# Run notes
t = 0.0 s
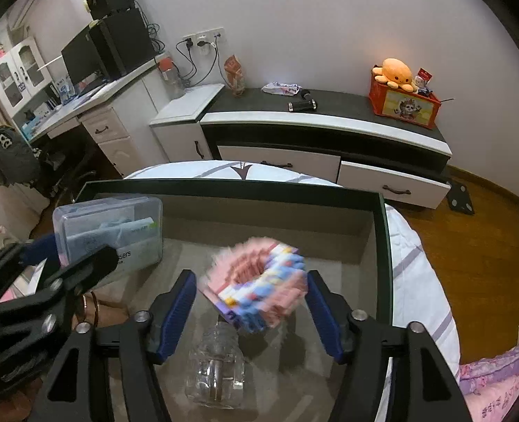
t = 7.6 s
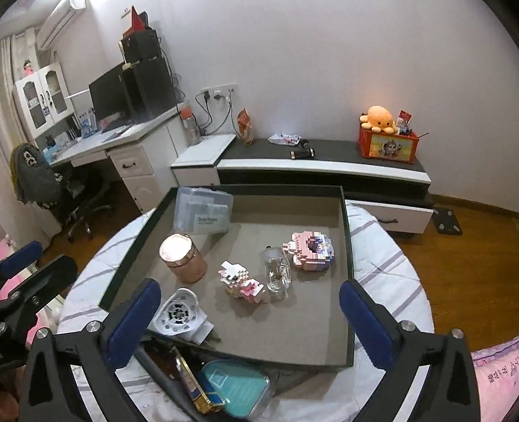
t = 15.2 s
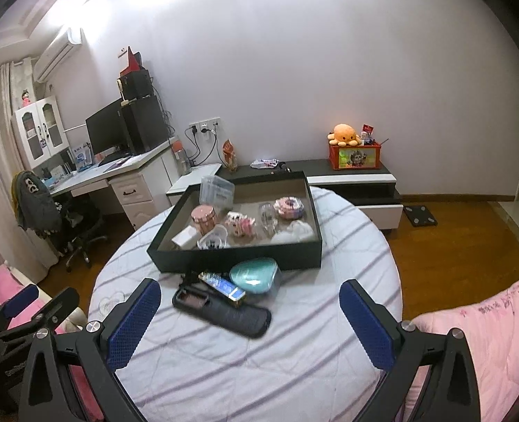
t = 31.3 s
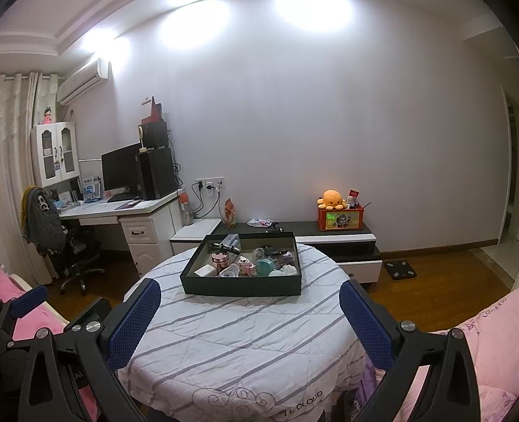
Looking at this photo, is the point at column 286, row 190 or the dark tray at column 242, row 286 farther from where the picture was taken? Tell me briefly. Farther: the point at column 286, row 190
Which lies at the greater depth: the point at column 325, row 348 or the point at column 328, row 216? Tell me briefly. Probably the point at column 328, row 216.
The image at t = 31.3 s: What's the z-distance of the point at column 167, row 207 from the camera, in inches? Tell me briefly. About 58.6 inches.
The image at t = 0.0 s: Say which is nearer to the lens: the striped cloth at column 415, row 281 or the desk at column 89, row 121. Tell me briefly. The striped cloth sits closer.
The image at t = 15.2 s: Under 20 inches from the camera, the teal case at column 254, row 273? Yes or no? Yes
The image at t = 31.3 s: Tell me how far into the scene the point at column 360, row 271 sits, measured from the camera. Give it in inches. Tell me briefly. 52.6 inches.
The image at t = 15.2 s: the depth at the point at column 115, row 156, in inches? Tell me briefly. Somewhere near 55.5 inches.
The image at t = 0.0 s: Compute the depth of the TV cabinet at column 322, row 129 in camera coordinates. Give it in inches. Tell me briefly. The TV cabinet at column 322, row 129 sits about 31.0 inches away.
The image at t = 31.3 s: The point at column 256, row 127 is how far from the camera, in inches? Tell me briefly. The depth is 61.1 inches.
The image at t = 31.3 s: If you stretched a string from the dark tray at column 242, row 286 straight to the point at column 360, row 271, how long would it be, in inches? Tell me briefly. Around 46.6 inches, point to point.
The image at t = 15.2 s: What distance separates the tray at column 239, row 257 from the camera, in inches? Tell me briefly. I'd estimate 11.9 inches.
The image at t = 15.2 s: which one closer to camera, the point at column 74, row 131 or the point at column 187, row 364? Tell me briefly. The point at column 187, row 364 is nearer.
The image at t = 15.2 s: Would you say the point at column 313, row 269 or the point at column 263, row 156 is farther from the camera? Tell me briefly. The more distant is the point at column 263, row 156.
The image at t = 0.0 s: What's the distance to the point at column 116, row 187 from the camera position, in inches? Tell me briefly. Close to 7.0 inches.
